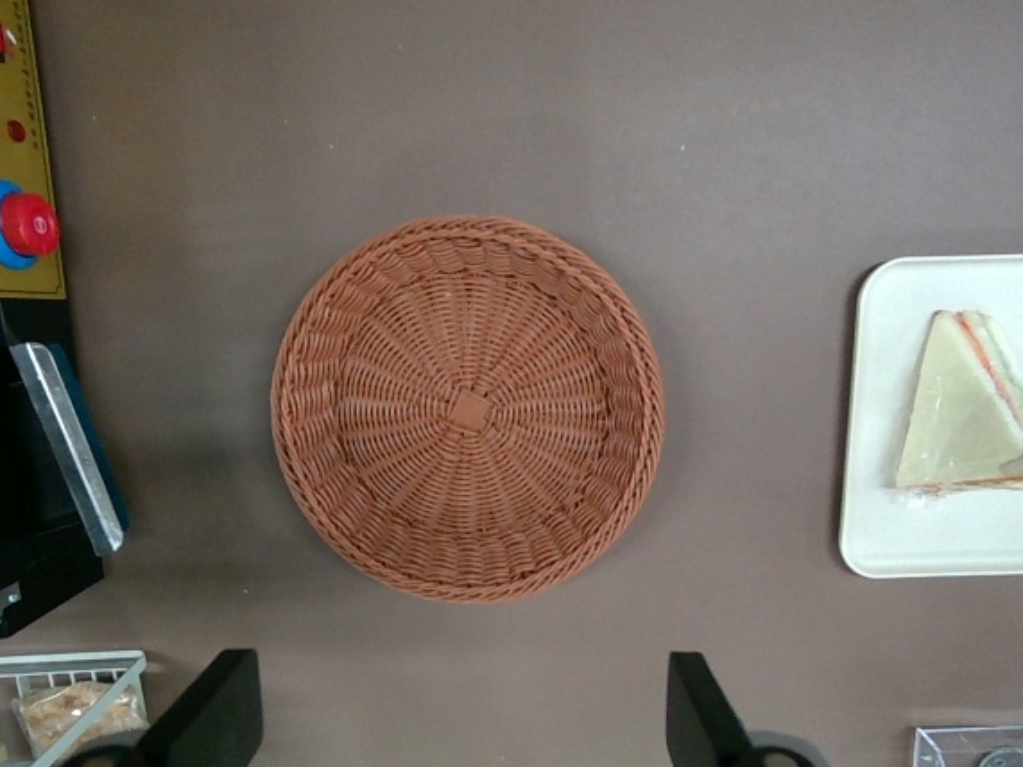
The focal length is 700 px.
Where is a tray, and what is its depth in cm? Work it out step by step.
Pixel: (984, 529)
Edges: (964, 257), (964, 574)
Apparent span = 574 - 257 = 317 px
Actual span ~ 26.6 cm
Depth = focal length * actual span / apparent span = 700 * 26.6 / 317 = 58.7 cm
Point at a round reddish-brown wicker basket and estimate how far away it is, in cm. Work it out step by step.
Pixel: (470, 393)
Edges: (273, 409), (663, 409)
Apparent span = 663 - 273 = 390 px
Actual span ~ 29.0 cm
Depth = focal length * actual span / apparent span = 700 * 29.0 / 390 = 52.1 cm
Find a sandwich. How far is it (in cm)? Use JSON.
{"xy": [979, 434], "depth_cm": 49.7}
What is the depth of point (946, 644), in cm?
61.2
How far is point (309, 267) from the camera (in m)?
0.55
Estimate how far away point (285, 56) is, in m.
0.51
